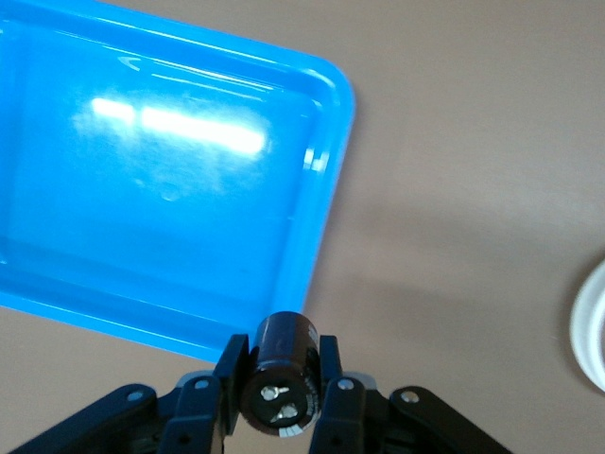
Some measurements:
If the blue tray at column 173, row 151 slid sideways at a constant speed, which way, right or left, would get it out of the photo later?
right
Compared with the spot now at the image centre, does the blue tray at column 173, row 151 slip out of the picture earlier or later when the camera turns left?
later
